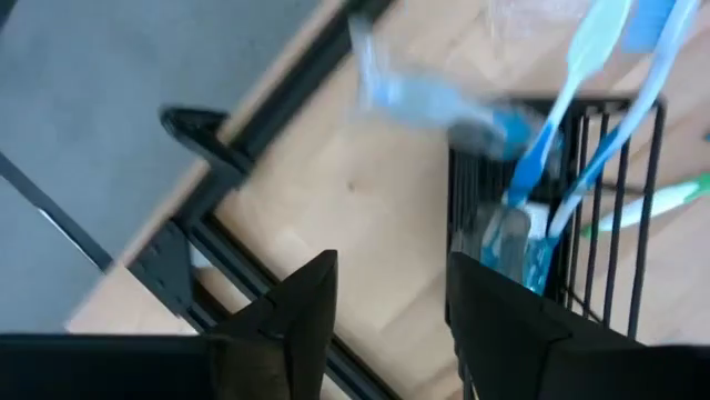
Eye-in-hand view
Straight-line range from the fingertips to the toothbrush at (677, 195): 24 cm.
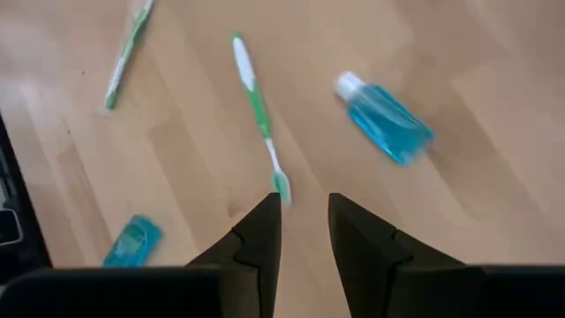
Straight-line range from the fingertips to the blue bottle at (391, 126): 16 cm.
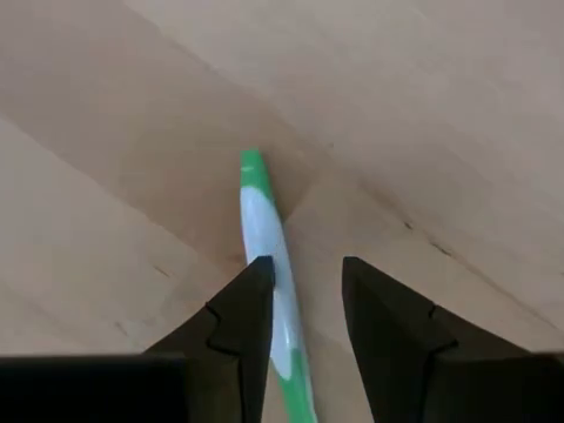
Straight-line range from the fingertips to the toothbrush: 2 cm.
